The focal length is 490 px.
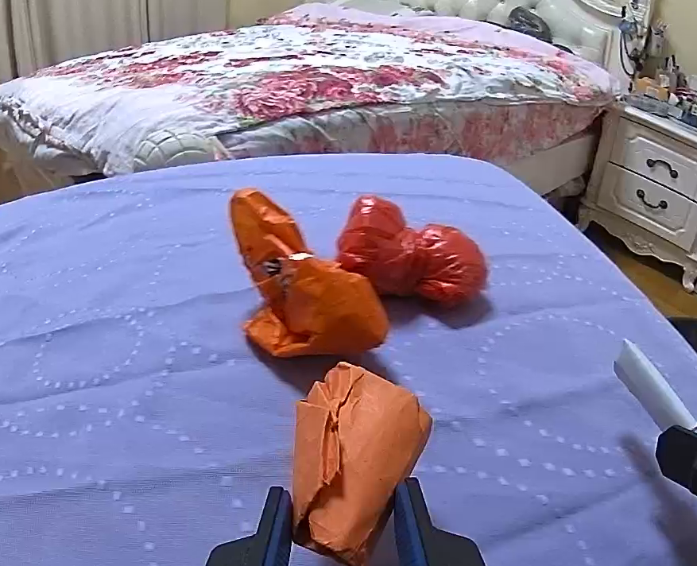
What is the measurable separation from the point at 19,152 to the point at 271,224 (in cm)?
99.2

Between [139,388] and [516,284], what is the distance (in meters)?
0.20

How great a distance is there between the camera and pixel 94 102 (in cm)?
63.9

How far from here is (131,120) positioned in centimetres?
54.3

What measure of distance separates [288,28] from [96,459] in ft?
7.27

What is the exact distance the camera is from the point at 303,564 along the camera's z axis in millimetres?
129

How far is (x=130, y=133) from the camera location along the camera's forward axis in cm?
52.5

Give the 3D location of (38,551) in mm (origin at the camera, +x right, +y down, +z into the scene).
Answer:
(-106, 84, 121)

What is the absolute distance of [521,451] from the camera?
168 millimetres

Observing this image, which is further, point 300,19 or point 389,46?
point 300,19

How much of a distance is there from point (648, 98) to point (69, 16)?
2786 millimetres

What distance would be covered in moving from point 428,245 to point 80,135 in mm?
581

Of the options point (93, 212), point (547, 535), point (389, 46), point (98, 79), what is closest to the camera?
point (547, 535)

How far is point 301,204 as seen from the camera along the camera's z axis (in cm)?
33.8

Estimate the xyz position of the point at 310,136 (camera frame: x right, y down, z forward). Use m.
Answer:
(-0.051, -0.202, 0.647)

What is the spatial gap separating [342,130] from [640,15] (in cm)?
171.3

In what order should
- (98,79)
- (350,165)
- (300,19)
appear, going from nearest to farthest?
1. (350,165)
2. (98,79)
3. (300,19)

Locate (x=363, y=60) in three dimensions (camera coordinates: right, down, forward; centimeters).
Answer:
(3.3, -48.8, 98.6)

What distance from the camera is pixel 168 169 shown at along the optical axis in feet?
1.32

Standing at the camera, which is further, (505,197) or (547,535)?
(505,197)

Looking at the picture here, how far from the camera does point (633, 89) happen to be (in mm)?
1652

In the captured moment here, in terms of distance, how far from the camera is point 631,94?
5.251 ft

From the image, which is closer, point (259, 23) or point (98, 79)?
point (98, 79)
